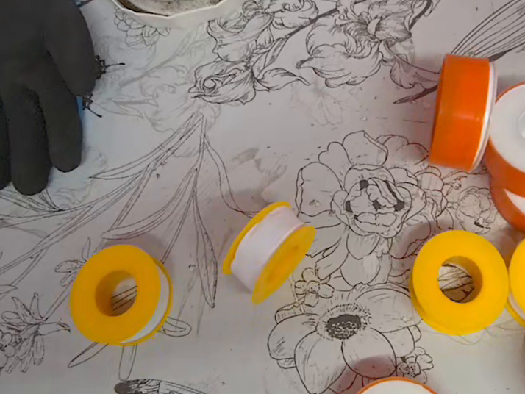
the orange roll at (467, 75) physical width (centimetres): 3
